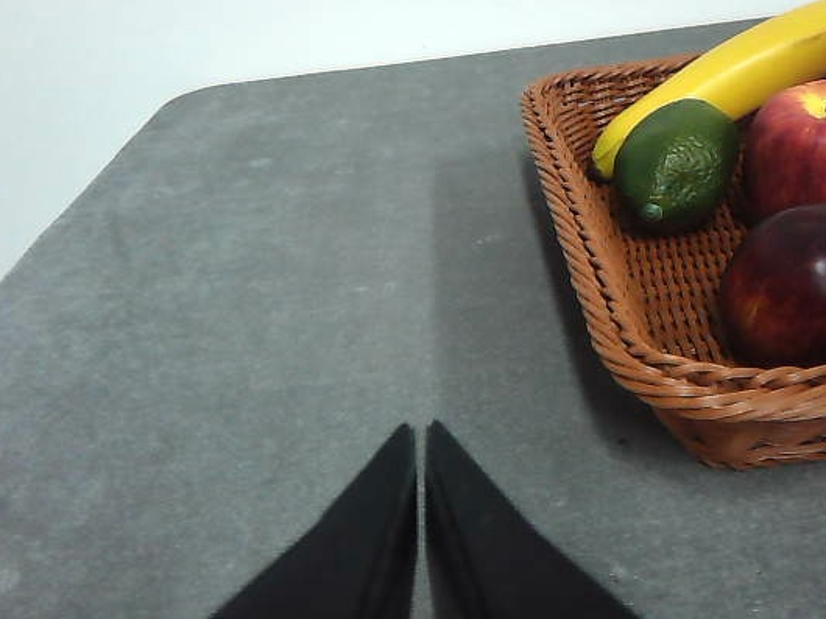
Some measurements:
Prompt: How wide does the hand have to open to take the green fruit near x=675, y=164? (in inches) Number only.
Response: 2.1

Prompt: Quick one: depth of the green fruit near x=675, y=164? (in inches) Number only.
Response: 13.0

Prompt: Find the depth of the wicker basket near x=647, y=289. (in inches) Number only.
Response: 12.8

